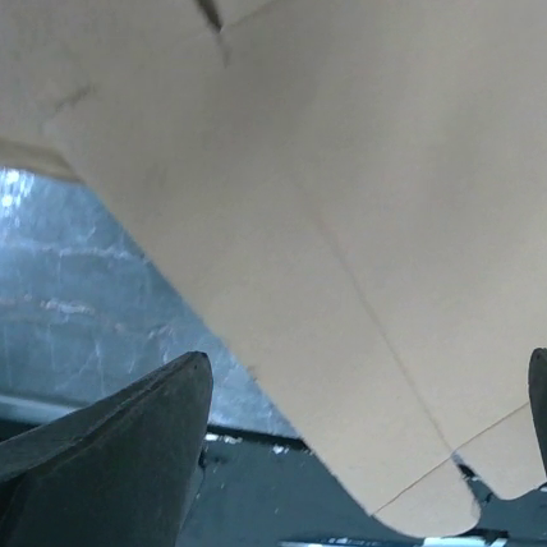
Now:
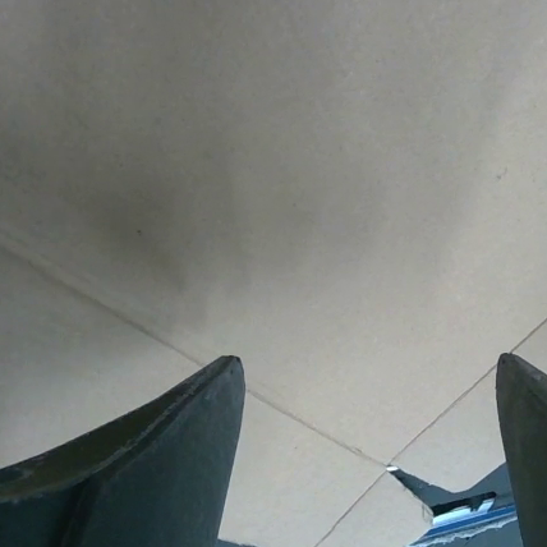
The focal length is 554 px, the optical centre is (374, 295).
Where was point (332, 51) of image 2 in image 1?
[465, 125]
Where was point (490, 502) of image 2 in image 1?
[502, 542]
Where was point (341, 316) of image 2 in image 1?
[425, 316]
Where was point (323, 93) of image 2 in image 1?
[453, 151]
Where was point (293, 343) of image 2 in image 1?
[386, 327]
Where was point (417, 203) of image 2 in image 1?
[496, 243]
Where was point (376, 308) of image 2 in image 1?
[450, 317]
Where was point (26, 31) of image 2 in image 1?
[301, 76]
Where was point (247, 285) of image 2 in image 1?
[369, 271]
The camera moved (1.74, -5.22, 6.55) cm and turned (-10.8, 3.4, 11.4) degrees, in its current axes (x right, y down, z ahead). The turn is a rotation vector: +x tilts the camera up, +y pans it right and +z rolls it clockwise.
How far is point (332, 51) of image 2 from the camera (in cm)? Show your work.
In image 1: (465, 125)
Lens distortion: small
With the camera's turn undone = (465, 125) rotated by (10.8, -3.4, -11.4) degrees = (389, -9)
Parallax in y = -9 − 51 = -60 px
Pixels from centre = -9 − 295 = -304 px
Depth = (focal length × move down − pixels from centre × move ahead) / parallax = (554 × (-5.22) − (-304) × 6.55) / (-60) = (-2891.88 − (-1991.2)) / (-60) = -900.68 / (-60) = 15.0 cm
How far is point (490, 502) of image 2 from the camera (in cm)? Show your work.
In image 1: (502, 542)
Lens distortion: small
With the camera's turn undone = (502, 542) rotated by (10.8, -3.4, -11.4) degrees = (495, 399)
Parallax in y = 399 − 502 = -103 px
Pixels from centre = 399 − 295 = 104 px
Depth = (focal length × move down − pixels from centre × move ahead) / parallax = (554 × (-5.22) − 104 × 6.55) / (-103) = (-2891.88 − 681.2) / (-103) = -3573.08 / (-103) = 34.7 cm
